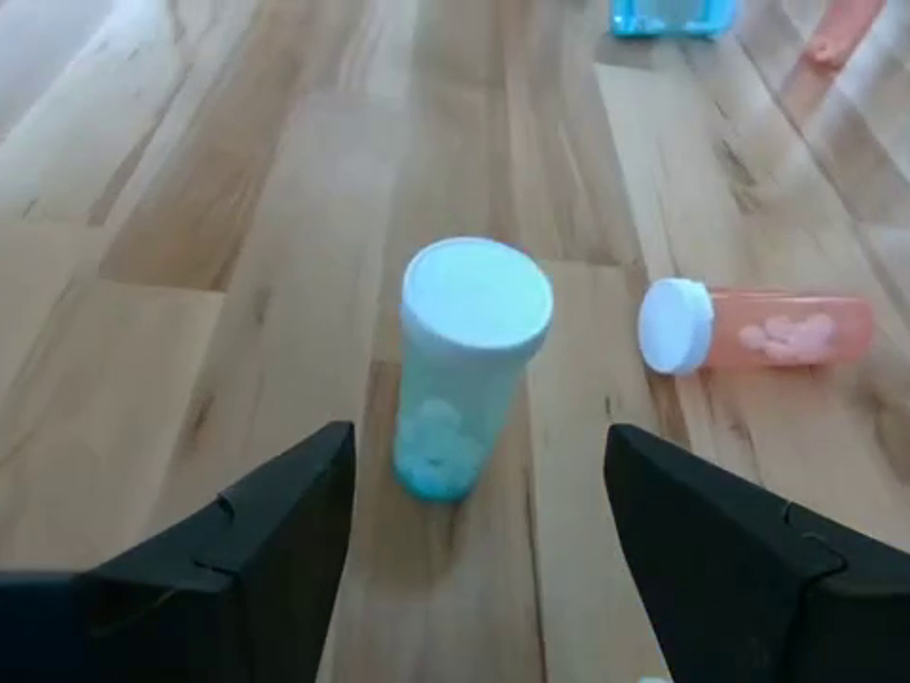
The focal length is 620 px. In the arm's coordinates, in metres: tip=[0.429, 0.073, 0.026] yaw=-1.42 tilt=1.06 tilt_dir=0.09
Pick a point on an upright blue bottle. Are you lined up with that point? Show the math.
Upright blue bottle: at (461, 370)
Spot straight below the gripper: (462, 546)
Error right in the image ≈ -0.007 m
Error up in the image ≈ 0.008 m
Image right, in the arm's axes = (cos(yaw), sin(yaw)) = (cos(-1.42), sin(-1.42)) = (0.150, -0.989)
Image up, in the arm's axes = (-sin(yaw), cos(yaw)) = (0.989, 0.150)
Move = error right × image right + error up × image up = -0.007 × (0.150, -0.989) + 0.008 × (0.989, 0.150) = (0.007, 0.008) m
Target = tip + move = (0.429, 0.073) + (0.007, 0.008) = (0.436, 0.081) m
Distance to move = √(0.007² + 0.008²) = 0.011 m
Lined up (within 0.02 m)? 0.011 < 0.02, so yes
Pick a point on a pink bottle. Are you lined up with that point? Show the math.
Pink bottle: at (757, 327)
Spot straight below the gripper: (462, 546)
Error right in the image ≈ 0.084 m
Error up in the image ≈ 0.061 m
Image right, in the arm's axes = (cos(yaw), sin(yaw)) = (cos(-1.42), sin(-1.42)) = (0.150, -0.989)
Image up, in the arm's axes = (-sin(yaw), cos(yaw)) = (0.989, 0.150)
Move = error right × image right + error up × image up = 0.084 × (0.150, -0.989) + 0.061 × (0.989, 0.150) = (0.073, -0.074) m
Target = tip + move = (0.429, 0.073) + (0.073, -0.074) = (0.502, -0.001) m
Distance to move = √(0.073² + (-0.074)²) = 0.104 m
Lined up (within 0.02 m)? 0.104 ≥ 0.02, so no
